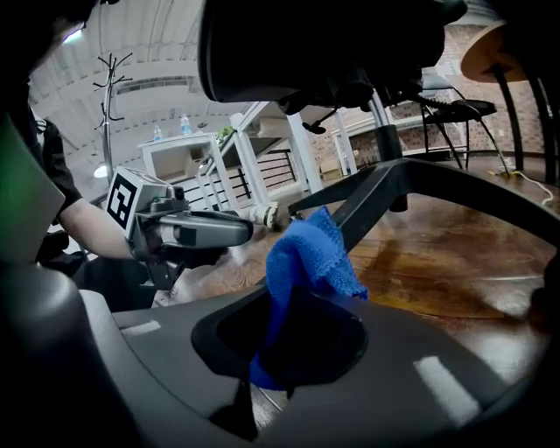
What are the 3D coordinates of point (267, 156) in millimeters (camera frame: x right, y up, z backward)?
(-340, 1487, -2881)

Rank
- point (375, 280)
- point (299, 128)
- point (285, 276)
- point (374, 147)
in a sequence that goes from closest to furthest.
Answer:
point (285, 276), point (375, 280), point (299, 128), point (374, 147)

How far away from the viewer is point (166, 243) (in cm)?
12.1

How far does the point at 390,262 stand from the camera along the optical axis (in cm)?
19.3

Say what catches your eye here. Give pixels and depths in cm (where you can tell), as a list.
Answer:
- chair leg (385, 197)
- blue cloth (306, 255): 9.7 cm

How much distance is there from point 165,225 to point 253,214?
0.443 metres

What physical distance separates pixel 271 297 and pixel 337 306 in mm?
51

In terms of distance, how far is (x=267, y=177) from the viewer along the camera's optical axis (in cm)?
289.2

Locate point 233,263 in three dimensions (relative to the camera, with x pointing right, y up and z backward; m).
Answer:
(-0.156, -0.140, -0.397)

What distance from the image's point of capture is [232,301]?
6.9 centimetres

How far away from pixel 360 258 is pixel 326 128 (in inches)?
122.30

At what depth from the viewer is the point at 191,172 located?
1261 millimetres

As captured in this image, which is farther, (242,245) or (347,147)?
(347,147)

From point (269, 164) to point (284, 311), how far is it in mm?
3156

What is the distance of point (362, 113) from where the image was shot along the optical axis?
1818mm

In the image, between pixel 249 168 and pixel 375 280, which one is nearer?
pixel 375 280

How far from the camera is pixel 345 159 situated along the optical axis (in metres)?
2.130

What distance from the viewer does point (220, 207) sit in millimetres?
1968
